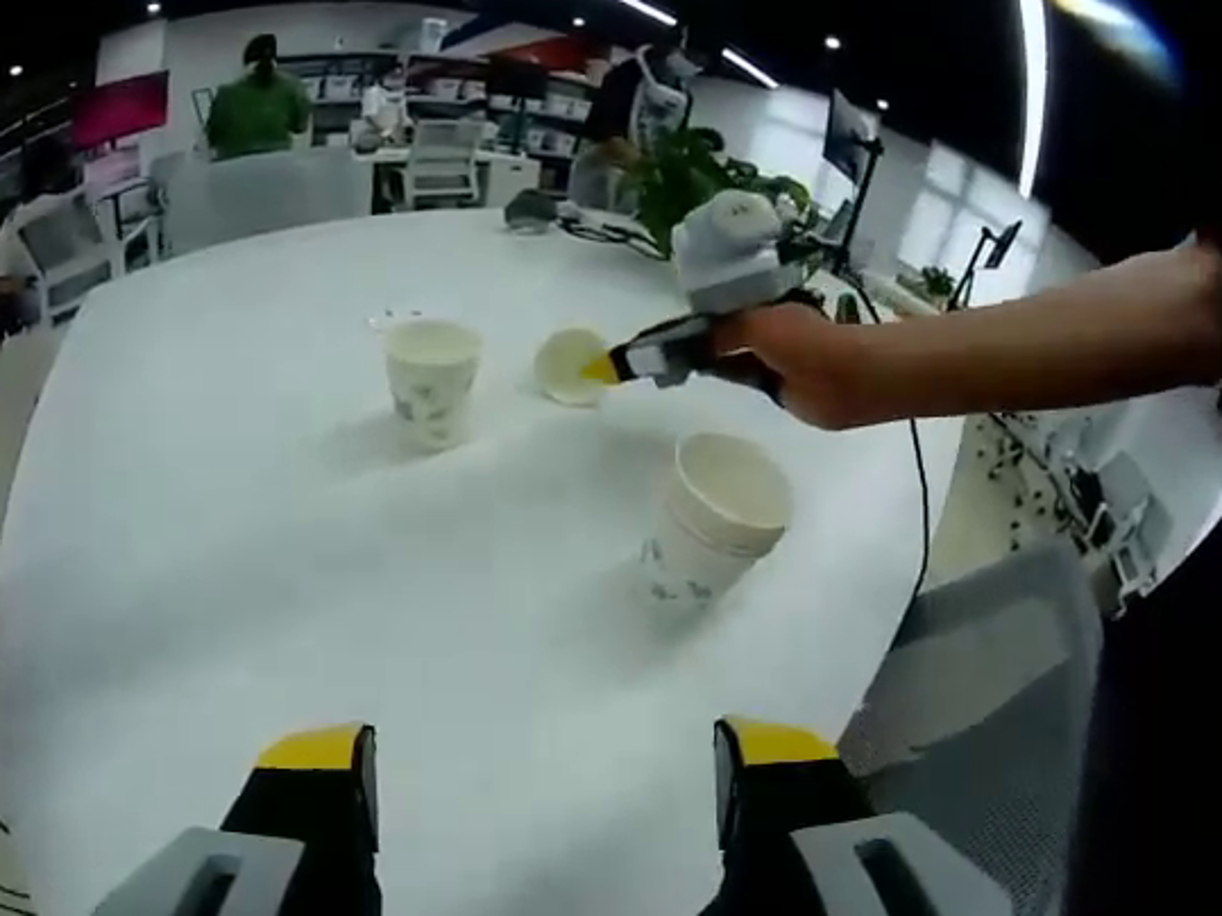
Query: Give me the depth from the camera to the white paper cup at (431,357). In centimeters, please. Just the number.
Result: 33.2
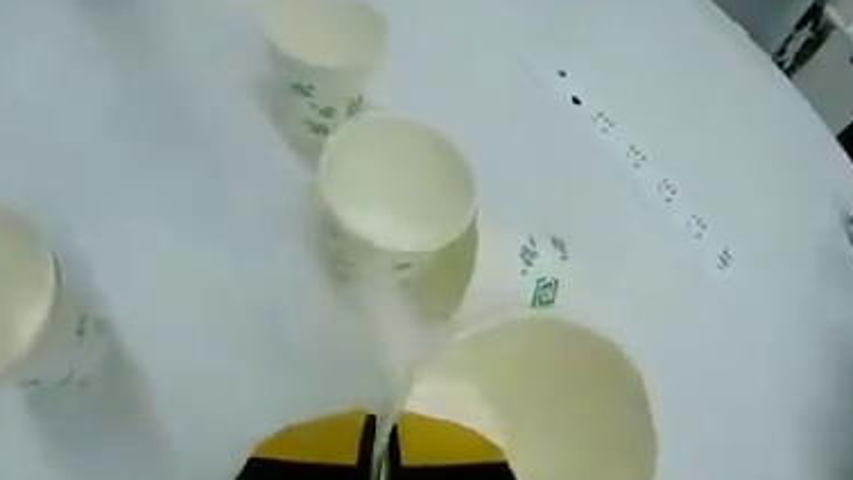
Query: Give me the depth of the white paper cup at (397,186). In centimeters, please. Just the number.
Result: 21.0
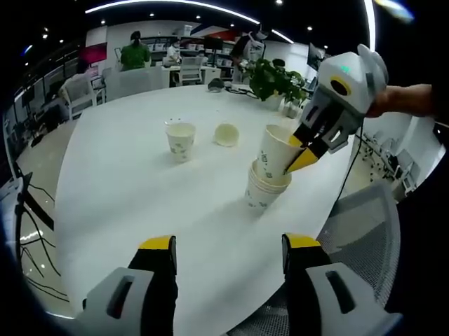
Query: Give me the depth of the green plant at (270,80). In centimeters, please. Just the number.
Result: 67.8
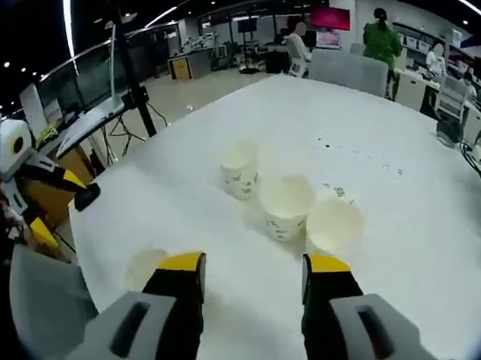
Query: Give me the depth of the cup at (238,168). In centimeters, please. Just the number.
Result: 28.0
